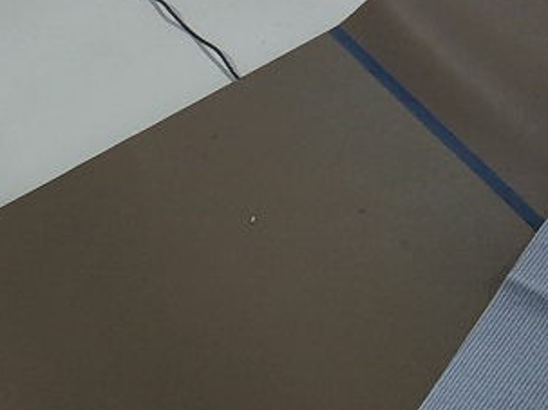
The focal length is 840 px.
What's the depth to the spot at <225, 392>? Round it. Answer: Approx. 0.52 metres.
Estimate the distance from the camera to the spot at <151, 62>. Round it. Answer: Approx. 0.85 metres.
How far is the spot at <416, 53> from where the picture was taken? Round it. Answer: Approx. 0.67 metres.
